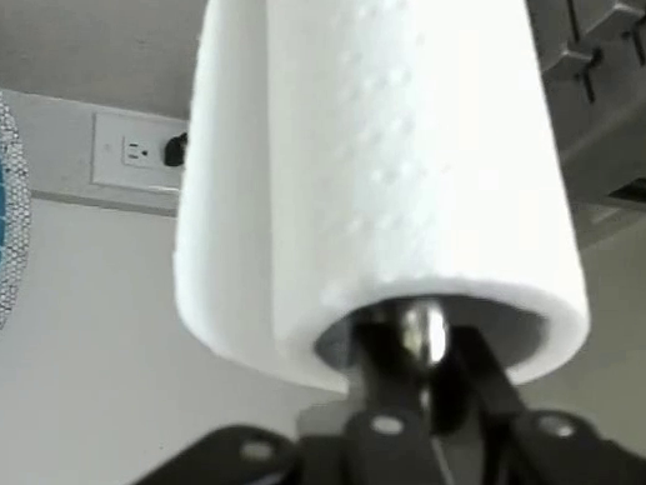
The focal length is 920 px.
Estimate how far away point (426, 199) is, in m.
0.16
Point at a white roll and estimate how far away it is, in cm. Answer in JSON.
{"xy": [374, 194], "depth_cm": 16.0}
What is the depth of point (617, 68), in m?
0.57
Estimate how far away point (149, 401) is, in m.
0.87
